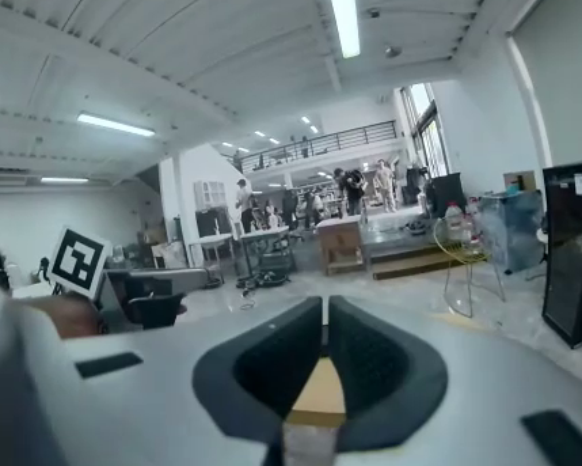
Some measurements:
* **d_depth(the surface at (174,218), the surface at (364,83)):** 2.18 m.
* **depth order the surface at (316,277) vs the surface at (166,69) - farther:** The surface at (316,277).
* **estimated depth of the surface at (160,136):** 3.50 m.
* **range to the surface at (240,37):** 1.52 m.
